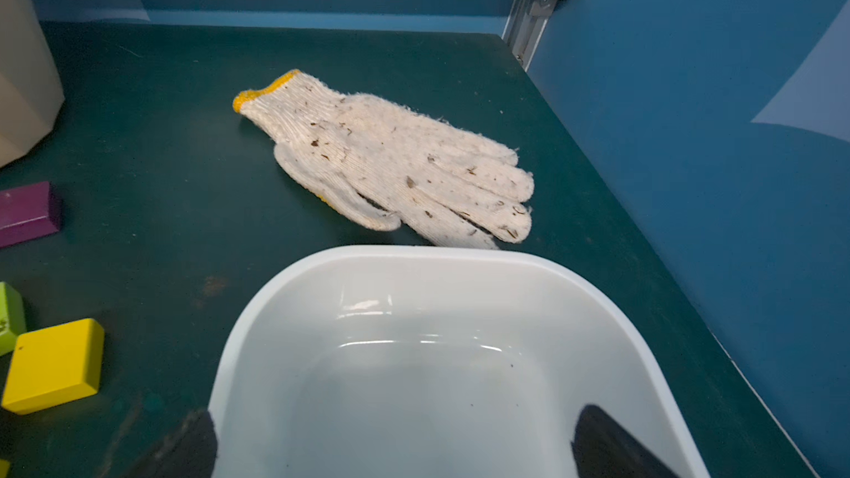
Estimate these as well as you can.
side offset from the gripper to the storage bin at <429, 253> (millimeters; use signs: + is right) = 18
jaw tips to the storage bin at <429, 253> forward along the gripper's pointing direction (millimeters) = 83
